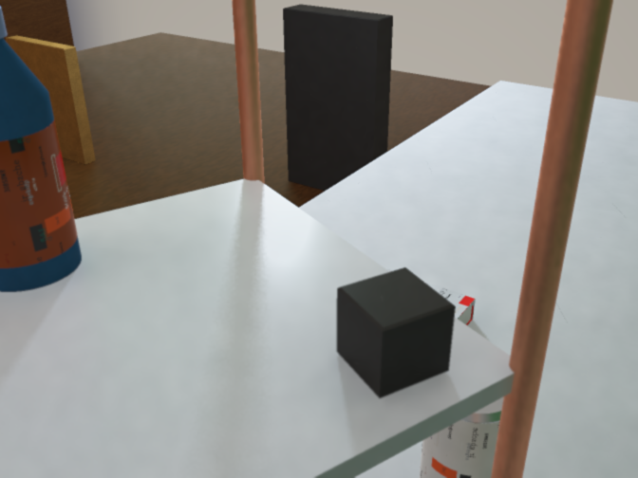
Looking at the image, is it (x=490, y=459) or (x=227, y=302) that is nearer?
(x=227, y=302)

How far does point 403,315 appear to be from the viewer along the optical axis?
0.282m

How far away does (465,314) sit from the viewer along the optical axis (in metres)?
0.722

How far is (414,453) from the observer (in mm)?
570

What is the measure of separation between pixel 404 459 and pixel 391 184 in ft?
1.901

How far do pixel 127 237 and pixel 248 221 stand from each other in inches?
2.99

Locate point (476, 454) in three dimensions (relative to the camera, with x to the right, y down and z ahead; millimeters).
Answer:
(106, 146, 451)

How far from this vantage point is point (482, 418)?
17.24 inches

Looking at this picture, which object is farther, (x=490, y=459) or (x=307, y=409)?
(x=490, y=459)

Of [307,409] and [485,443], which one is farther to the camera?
[485,443]

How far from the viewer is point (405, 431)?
0.276 meters

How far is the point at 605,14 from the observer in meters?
0.228

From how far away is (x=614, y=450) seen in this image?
568 millimetres

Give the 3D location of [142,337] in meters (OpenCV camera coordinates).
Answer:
(-0.086, 0.048, 0.334)

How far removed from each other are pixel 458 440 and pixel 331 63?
8.449 ft

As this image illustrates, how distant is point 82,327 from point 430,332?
0.174 meters

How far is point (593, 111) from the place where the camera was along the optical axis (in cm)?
141.1
